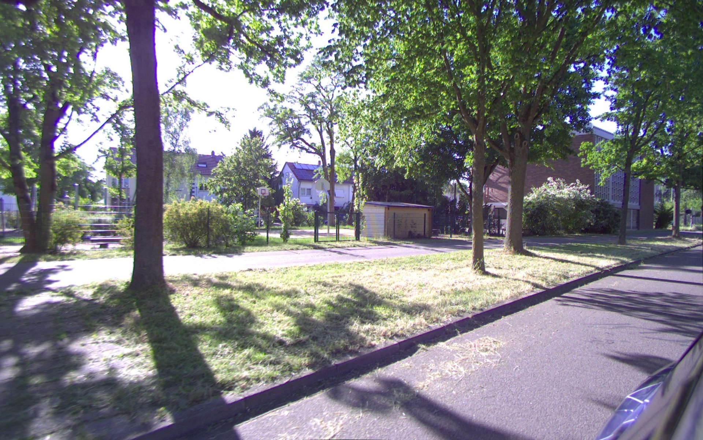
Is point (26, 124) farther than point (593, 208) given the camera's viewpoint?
No

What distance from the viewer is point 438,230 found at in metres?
26.8

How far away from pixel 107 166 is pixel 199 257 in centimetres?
2656

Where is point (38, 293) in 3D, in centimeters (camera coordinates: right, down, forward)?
(-543, 131, 640)

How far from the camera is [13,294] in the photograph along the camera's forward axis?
6.21 meters

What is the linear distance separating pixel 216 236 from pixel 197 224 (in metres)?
1.09

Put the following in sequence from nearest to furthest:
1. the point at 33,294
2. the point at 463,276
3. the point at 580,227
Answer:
the point at 33,294 < the point at 463,276 < the point at 580,227

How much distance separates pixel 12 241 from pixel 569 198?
36483mm

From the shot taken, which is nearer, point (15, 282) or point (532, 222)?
point (15, 282)

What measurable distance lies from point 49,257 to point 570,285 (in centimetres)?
1368

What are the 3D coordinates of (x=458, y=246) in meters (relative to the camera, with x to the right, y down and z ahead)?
(5.01, 1.34, 16.30)

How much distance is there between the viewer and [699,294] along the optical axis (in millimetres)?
7546

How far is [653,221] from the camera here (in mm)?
47222

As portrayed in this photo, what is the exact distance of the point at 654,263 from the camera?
1298 centimetres

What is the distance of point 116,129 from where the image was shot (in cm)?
3332

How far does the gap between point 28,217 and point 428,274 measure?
1326 centimetres

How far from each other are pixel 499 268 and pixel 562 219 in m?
28.1

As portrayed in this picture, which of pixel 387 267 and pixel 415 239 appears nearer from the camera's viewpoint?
pixel 387 267

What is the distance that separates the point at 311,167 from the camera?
61805 millimetres

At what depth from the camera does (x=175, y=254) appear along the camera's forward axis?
11807 mm

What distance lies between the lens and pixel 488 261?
10.9 m

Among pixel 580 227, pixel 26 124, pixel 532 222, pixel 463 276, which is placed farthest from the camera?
pixel 580 227

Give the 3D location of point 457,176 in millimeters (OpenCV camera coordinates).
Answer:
(7234, -2481, 23859)
